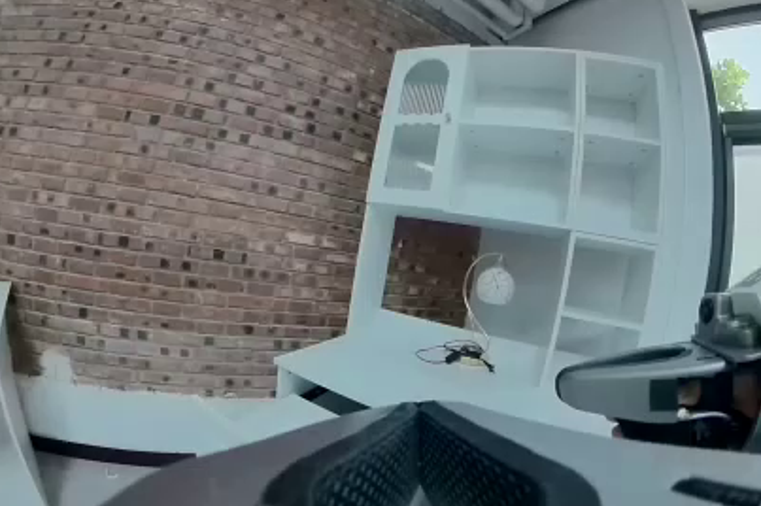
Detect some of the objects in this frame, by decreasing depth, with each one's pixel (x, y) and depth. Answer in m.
1. white hutch shelf: [558, 155], 1.038 m
2. black cable: [457, 350], 1.035 m
3. white desk lamp: [495, 286], 0.947 m
4. white desk: [374, 365], 0.841 m

